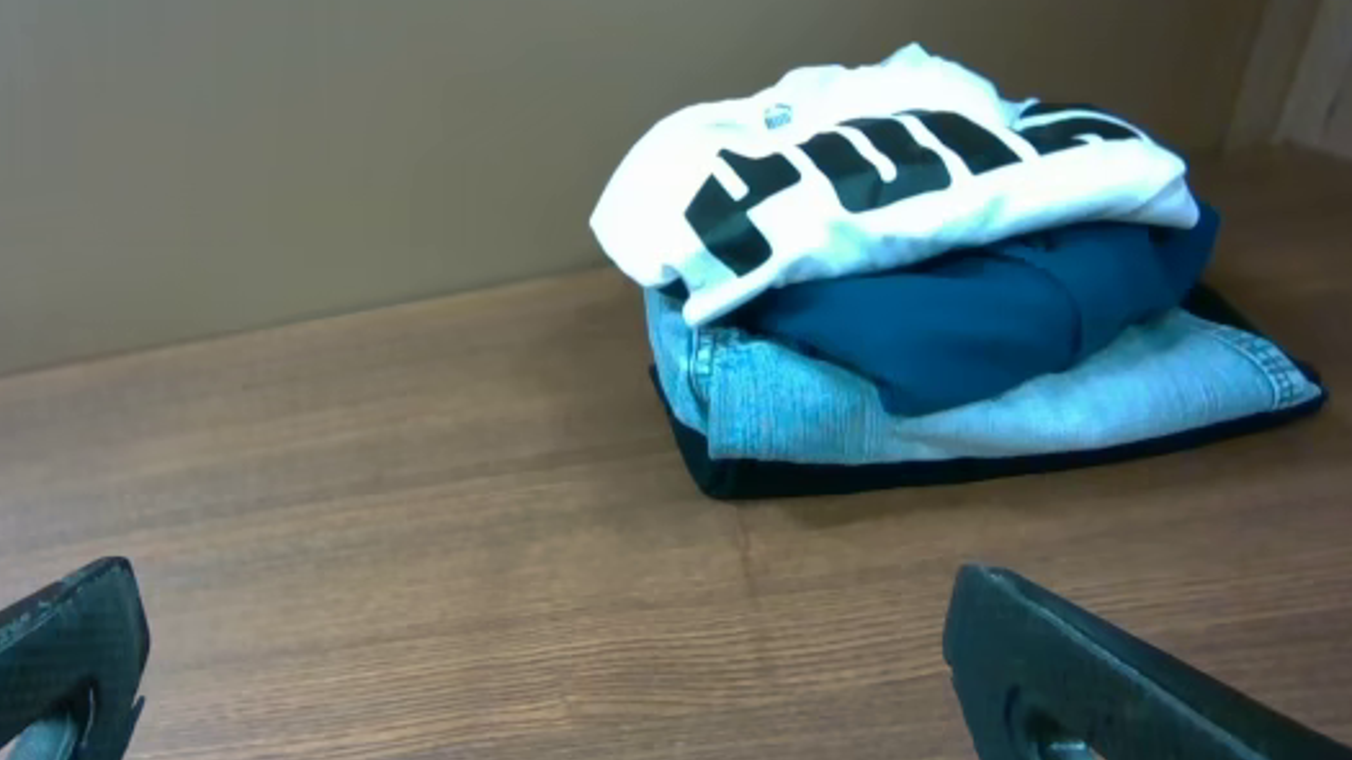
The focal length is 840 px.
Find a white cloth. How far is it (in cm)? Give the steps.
Position in the image: (763, 197)
Opposite edges: (594, 226), (1122, 121)
Apparent size = √((1122 − 594)² + (226 − 121)²) = 538 px
True size ≈ 24.4 cm
Depth = focal length × true size / apparent size = 840 × 24.4 / 538 = 38.1 cm
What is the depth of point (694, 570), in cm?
34.6
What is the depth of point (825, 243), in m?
0.335
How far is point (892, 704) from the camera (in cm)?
27.7
